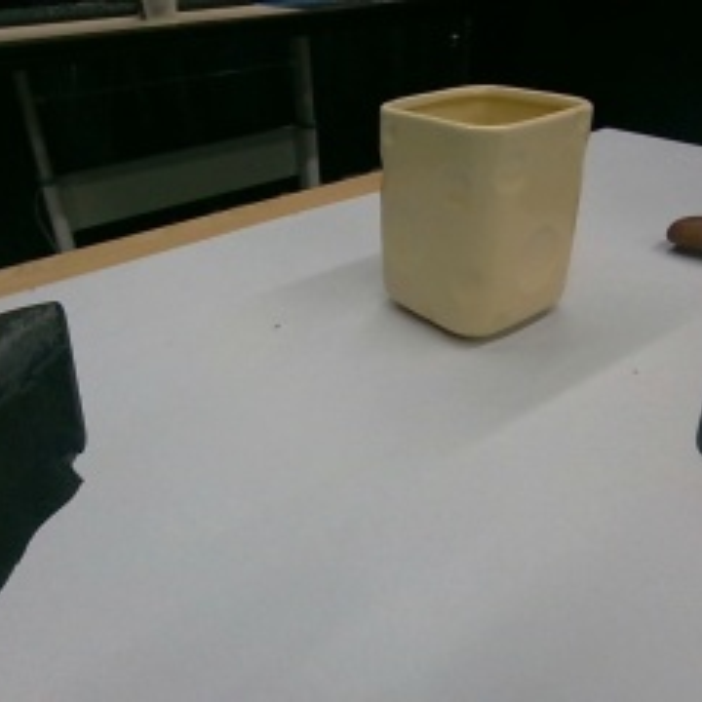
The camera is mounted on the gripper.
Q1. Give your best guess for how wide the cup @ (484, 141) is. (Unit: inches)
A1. About 3.7in.

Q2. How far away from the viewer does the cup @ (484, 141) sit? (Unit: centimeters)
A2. 27.1cm.

